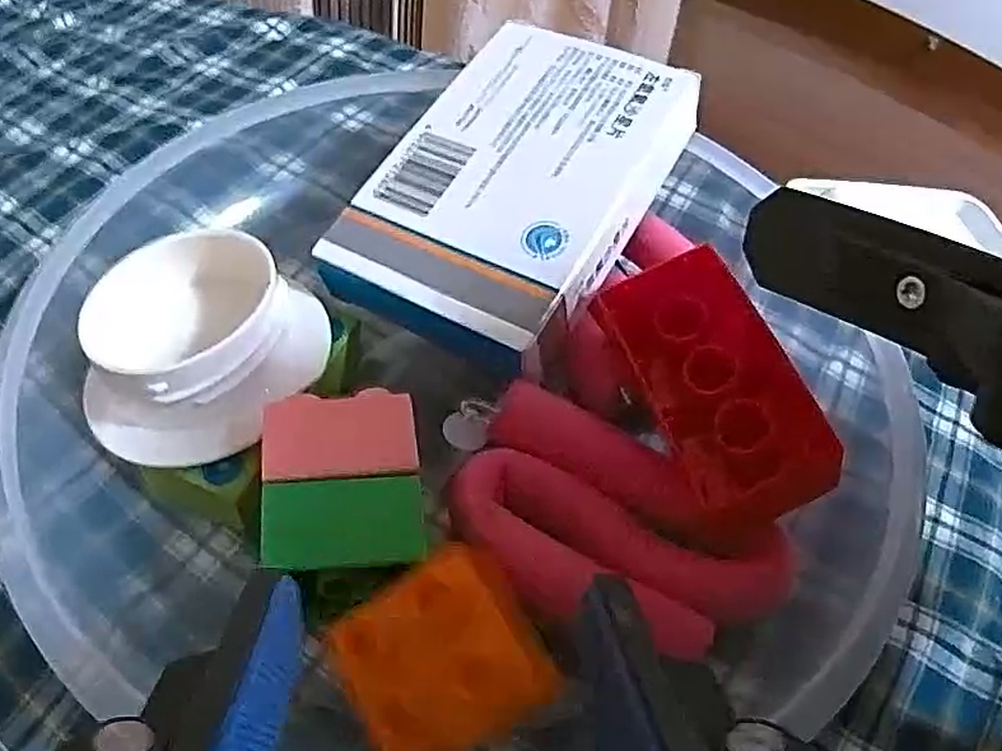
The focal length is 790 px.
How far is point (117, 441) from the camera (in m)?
0.17
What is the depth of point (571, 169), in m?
0.19
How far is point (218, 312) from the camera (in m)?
0.18
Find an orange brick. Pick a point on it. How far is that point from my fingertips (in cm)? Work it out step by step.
Where the fingertips would meet: pixel (432, 589), depth ≈ 13.1 cm
Orange brick: pixel (441, 663), depth ≈ 13.1 cm
Ahead = object depth - fingertip depth = 13.1 - 13.1 = 0.0 cm
Right of the fingertips ≈ 0.2 cm
Down from the fingertips ≈ 1.4 cm
Total distance = sqrt(ahead^2 + right^2 + down^2) = sqrt(0.0^2 + 0.2^2 + 1.4^2) = 1.4 cm
